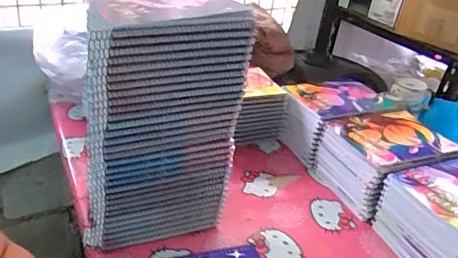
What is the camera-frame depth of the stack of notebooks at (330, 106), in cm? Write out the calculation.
Edges: (286, 106), (397, 106)
Real span across the line of sight ≈ 24.7 cm
Apparent span = 397 - 286 = 111 px
Focal length ≈ 430 px
Depth = focal length · real span / apparent span = 430 · 24.7 / 111 = 95.7 cm
